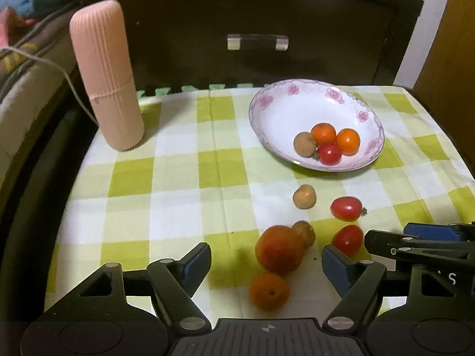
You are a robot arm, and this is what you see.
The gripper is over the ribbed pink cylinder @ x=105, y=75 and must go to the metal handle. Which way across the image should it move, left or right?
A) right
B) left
A)
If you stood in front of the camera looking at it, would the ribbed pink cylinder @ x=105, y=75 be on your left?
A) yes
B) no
B)
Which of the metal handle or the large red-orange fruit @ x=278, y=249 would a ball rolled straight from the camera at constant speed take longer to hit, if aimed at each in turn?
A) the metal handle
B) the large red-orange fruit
A)
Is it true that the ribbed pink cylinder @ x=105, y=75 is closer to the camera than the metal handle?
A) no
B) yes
B)
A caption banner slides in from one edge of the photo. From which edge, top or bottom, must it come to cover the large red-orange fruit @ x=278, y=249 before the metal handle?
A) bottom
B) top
A)
